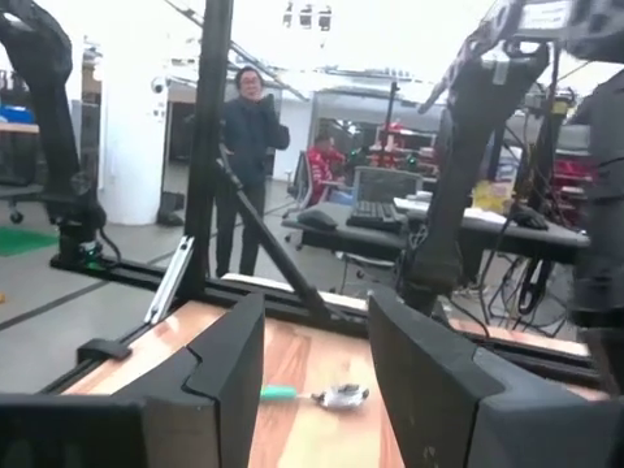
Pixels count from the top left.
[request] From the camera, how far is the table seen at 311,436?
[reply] 0.41m
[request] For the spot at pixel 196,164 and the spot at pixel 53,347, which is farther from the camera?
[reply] The spot at pixel 53,347
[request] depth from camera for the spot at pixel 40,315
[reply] 2.27m
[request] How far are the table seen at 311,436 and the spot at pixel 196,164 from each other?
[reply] 0.43m
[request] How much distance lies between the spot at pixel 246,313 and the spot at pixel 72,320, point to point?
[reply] 2.60m
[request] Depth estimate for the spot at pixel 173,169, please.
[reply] 4.74m
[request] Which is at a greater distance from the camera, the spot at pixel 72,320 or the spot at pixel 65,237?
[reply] The spot at pixel 72,320
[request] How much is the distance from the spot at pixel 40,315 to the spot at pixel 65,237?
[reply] 1.96m
